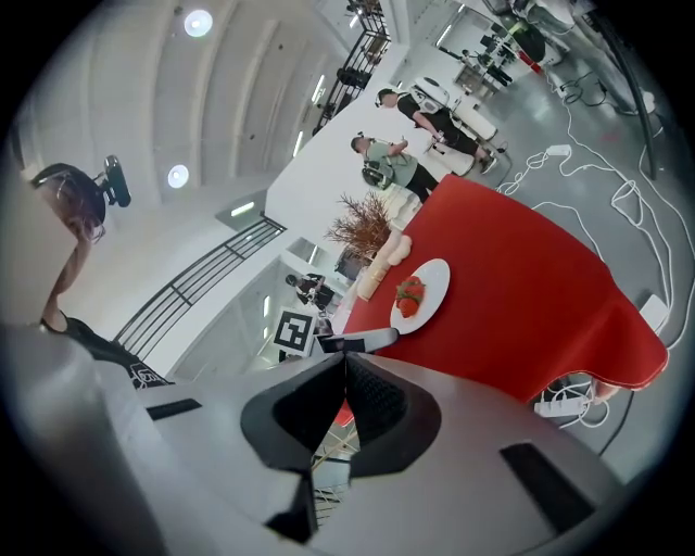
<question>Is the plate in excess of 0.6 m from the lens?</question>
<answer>Nope.</answer>
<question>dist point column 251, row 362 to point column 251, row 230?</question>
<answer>About 4.25 m.</answer>
